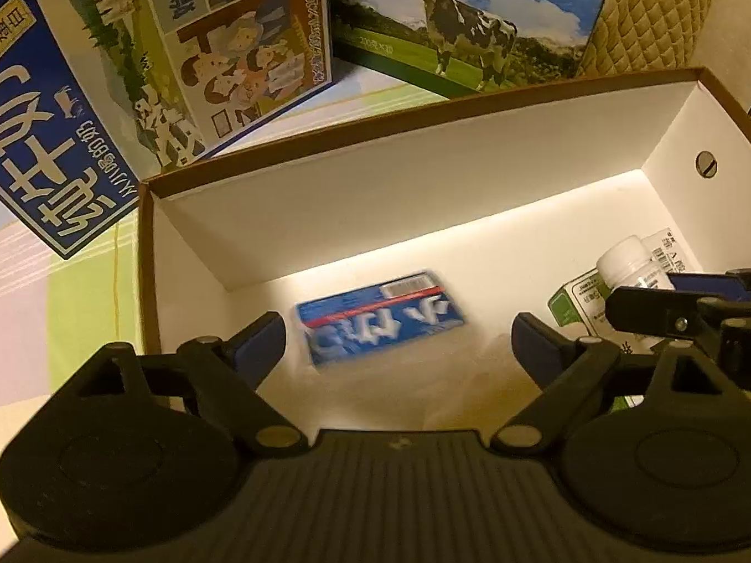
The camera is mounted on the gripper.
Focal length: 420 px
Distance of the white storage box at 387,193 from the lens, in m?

About 0.212 metres.

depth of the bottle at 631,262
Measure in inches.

About 6.3 inches.

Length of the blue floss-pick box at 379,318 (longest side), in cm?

About 7.8 centimetres.

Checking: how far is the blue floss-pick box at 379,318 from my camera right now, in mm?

About 210 millimetres.

